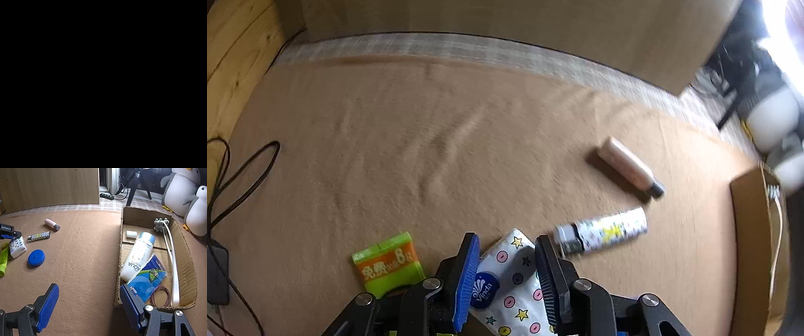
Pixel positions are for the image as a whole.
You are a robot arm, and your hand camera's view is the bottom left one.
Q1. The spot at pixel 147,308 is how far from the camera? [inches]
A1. 2.9 in

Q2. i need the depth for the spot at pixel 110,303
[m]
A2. 0.209 m

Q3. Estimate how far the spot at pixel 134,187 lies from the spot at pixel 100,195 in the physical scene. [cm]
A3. 17.0 cm

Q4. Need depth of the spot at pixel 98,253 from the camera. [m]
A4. 0.281 m

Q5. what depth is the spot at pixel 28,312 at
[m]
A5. 0.058 m

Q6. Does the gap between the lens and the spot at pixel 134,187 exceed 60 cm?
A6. no

